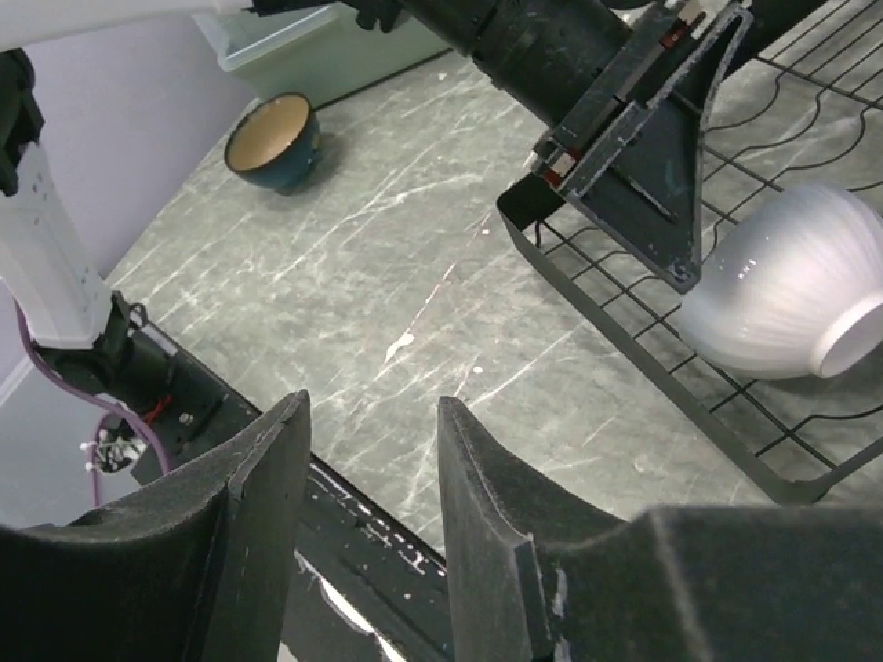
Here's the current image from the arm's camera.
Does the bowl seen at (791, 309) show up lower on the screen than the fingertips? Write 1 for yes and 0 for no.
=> 0
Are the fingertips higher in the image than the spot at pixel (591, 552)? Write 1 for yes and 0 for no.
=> 1
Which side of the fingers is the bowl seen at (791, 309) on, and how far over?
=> 8.1 in right
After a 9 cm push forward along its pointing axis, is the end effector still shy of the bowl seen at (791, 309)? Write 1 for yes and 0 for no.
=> 1
